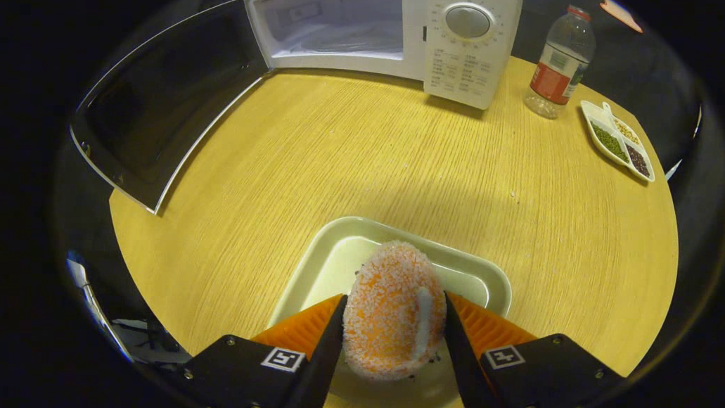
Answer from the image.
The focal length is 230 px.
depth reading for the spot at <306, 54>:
11.0 inches.
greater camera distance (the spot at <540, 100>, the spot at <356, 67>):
The spot at <356, 67>.
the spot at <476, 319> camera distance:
3.8 inches.
